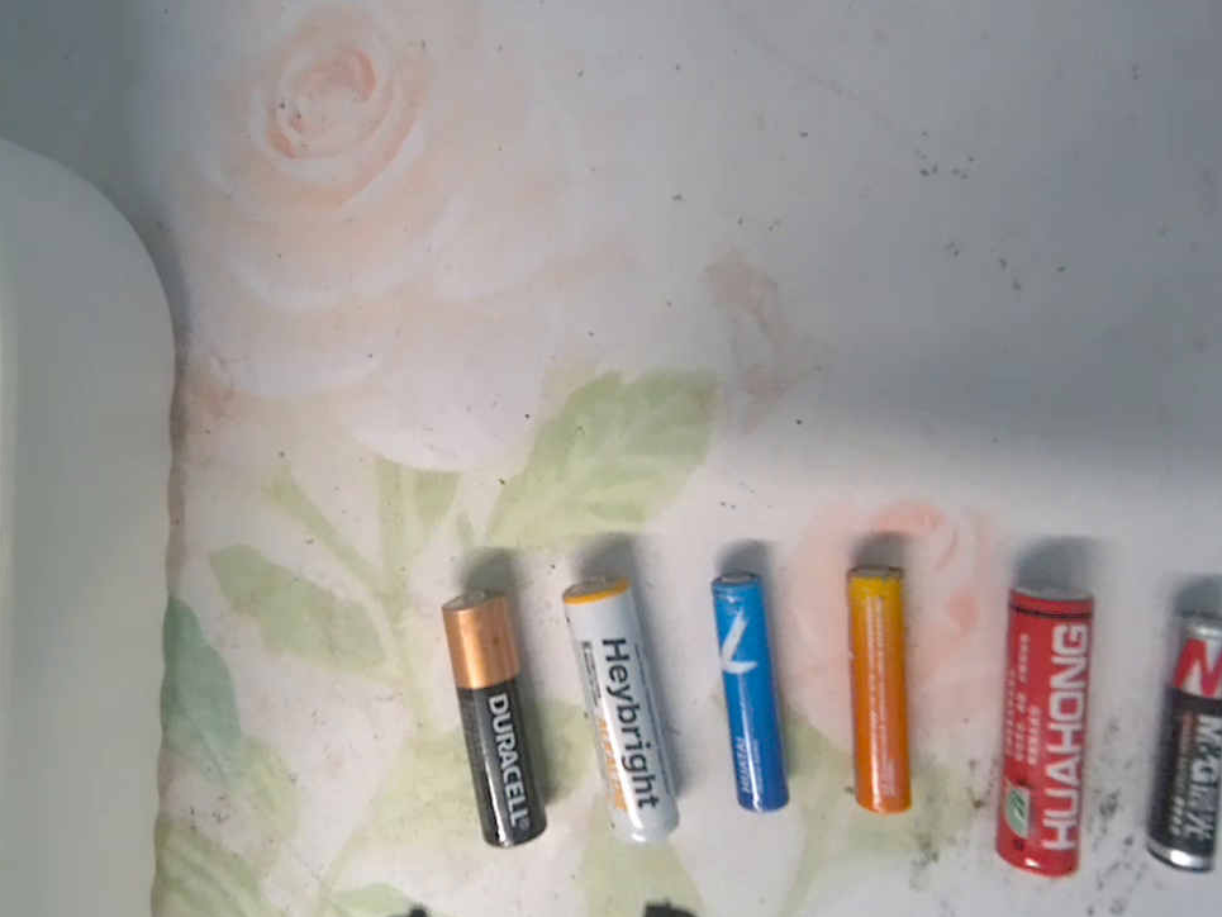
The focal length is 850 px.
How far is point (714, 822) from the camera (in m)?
0.179
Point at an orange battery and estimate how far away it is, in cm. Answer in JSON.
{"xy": [879, 632], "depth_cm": 16.0}
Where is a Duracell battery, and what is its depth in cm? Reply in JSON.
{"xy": [483, 647], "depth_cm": 17.3}
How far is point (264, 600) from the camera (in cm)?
19.7
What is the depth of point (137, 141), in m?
0.195
